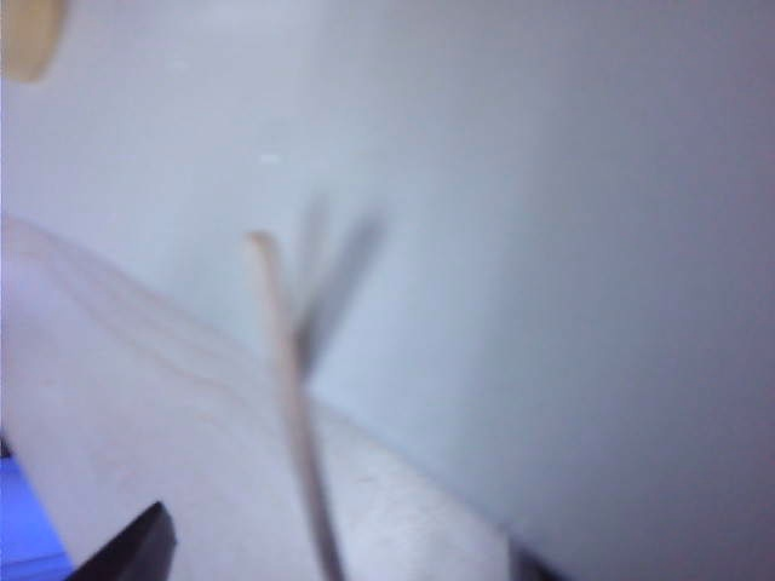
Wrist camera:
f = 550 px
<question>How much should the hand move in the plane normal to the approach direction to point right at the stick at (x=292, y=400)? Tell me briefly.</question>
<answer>It's 2.3 centimeters to the left and 3.5 centimeters down.</answer>
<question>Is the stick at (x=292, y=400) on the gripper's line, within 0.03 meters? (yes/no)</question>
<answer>no</answer>
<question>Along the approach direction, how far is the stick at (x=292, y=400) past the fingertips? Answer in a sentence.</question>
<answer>Projected onto the approach axis, the distance from the fingertips to the stick at (x=292, y=400) comes to 6.2 centimeters.</answer>
